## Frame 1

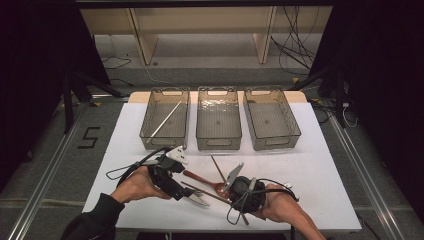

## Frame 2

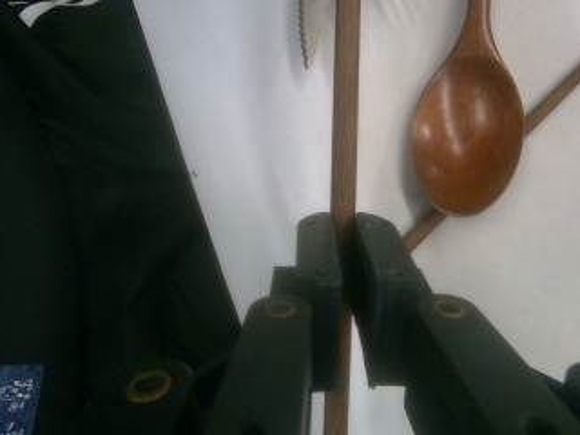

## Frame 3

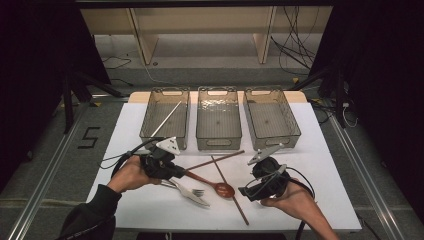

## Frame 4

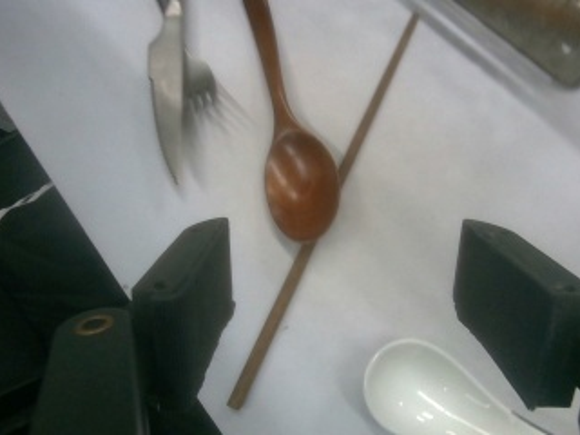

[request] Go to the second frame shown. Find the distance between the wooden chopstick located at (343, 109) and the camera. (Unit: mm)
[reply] 92
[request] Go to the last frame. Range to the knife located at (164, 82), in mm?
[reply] 235
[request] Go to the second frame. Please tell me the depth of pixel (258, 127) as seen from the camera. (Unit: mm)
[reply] 167
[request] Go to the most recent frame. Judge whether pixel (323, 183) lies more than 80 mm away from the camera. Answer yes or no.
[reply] yes
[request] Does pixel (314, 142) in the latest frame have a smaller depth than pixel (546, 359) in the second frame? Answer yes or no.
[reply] no
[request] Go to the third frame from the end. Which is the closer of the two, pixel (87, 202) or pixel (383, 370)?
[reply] pixel (383, 370)
